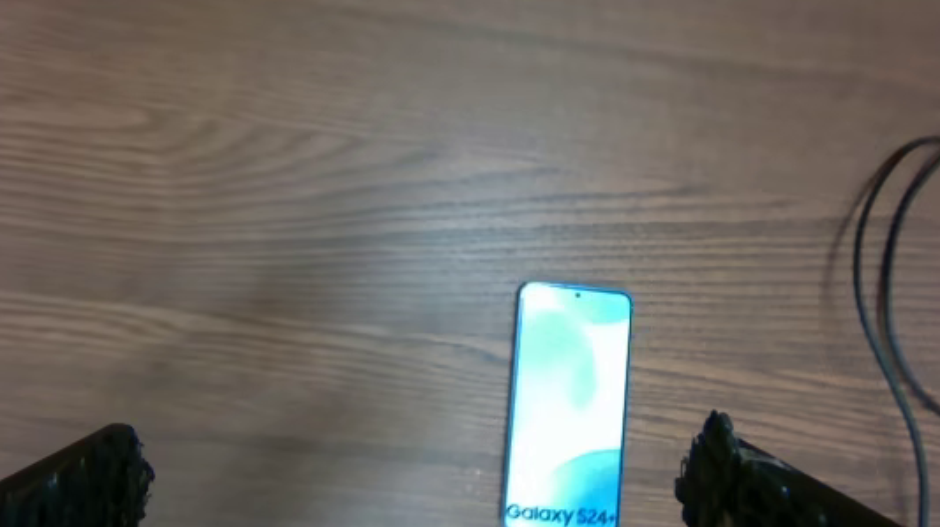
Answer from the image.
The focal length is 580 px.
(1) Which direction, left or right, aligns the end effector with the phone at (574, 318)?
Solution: right
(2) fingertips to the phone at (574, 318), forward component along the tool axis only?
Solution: 24.4 centimeters
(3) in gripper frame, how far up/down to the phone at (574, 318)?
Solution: down 12.7 centimeters
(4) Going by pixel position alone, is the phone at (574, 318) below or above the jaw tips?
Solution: above
